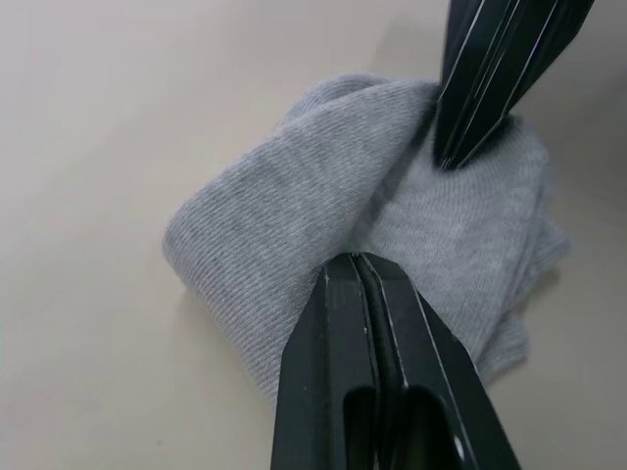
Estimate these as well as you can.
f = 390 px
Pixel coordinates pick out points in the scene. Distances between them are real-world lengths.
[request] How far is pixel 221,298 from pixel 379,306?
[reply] 37 mm
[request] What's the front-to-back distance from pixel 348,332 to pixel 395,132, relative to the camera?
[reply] 40 mm
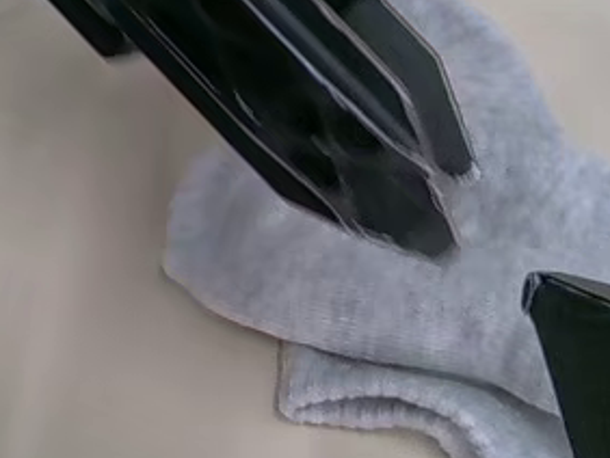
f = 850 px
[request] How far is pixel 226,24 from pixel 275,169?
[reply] 30 mm
